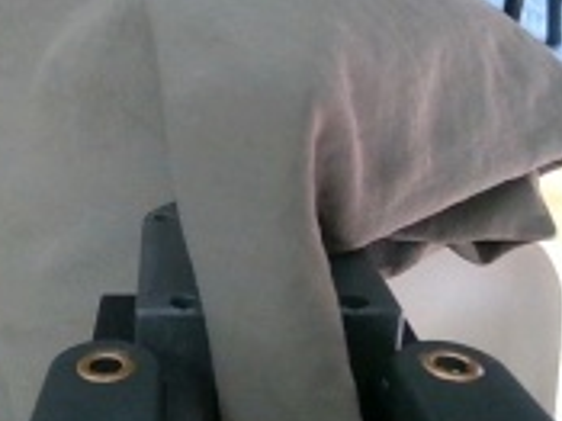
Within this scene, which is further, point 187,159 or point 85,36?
point 85,36

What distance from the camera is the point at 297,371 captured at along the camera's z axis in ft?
0.258

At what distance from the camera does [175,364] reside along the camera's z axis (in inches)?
3.30

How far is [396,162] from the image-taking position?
98 millimetres

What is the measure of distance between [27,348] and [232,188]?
0.073m

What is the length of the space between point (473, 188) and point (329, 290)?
0.107ft

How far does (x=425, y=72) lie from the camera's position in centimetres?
10.0

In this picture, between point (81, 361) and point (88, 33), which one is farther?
point (88, 33)

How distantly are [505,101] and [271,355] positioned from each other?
0.175ft

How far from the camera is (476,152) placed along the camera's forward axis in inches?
4.06

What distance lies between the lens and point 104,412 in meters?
0.066

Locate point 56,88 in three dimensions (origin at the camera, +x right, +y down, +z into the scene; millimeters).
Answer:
(-53, -29, 158)

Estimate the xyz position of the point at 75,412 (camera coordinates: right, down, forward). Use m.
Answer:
(-0.020, 0.020, 0.066)

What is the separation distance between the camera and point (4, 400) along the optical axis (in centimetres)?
12.4

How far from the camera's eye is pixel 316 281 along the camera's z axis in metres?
0.081

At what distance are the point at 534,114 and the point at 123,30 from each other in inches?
3.11

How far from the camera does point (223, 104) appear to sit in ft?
0.273

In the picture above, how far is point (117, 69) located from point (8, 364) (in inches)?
2.55

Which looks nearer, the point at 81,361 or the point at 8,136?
the point at 81,361

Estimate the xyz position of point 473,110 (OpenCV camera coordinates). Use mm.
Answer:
(26, -14, 103)
